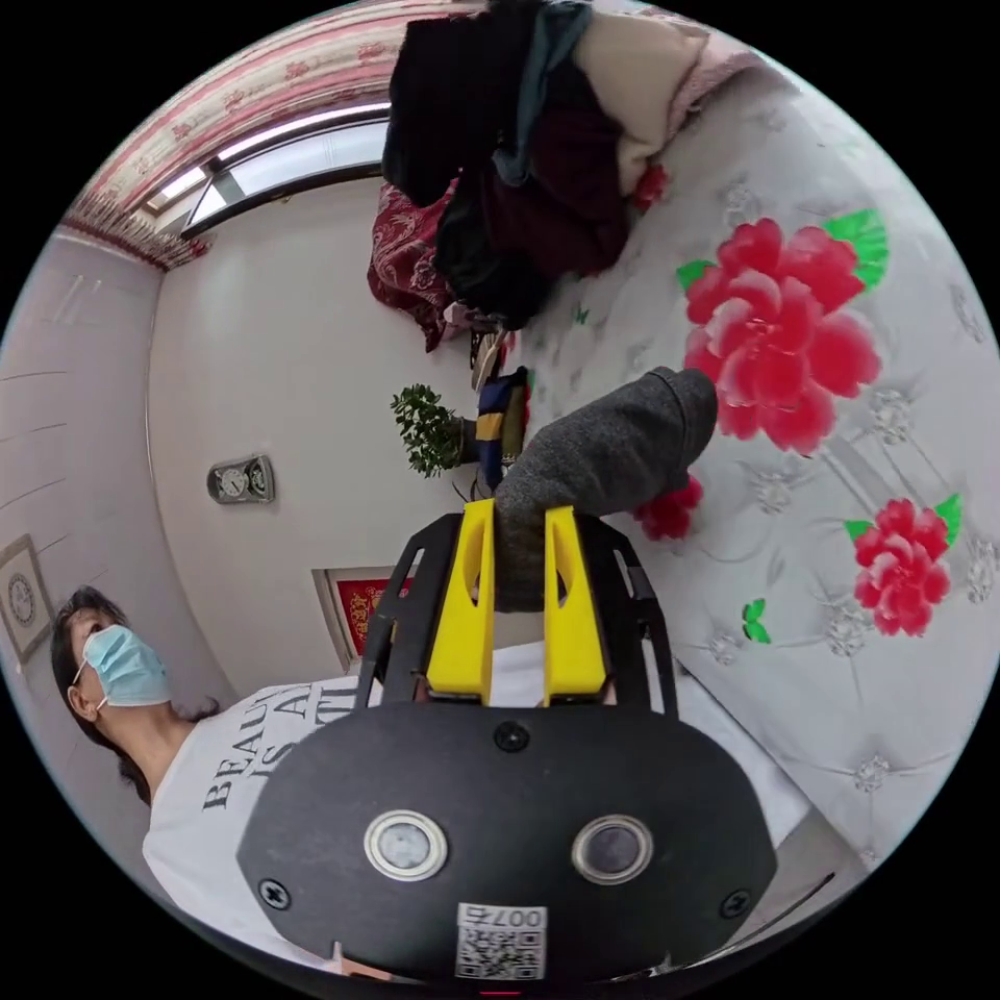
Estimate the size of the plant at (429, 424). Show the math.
Physical size ≈ 41.9 cm
Edge pixels: (417, 385), (444, 469)
Size in the image = √((444 - 417)² + (469 - 385)²) = 88 px
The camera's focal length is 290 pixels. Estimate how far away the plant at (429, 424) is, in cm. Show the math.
Depth = focal length · physical size / size in the image = 290 · 41.9 / 88 = 138.1 cm
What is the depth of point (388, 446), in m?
1.80
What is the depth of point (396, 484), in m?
1.89
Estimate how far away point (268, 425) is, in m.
1.59
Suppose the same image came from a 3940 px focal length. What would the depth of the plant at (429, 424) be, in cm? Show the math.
Depth = focal length · physical size / size in the image = 3940 · 41.9 / 88 = 1876.0 cm
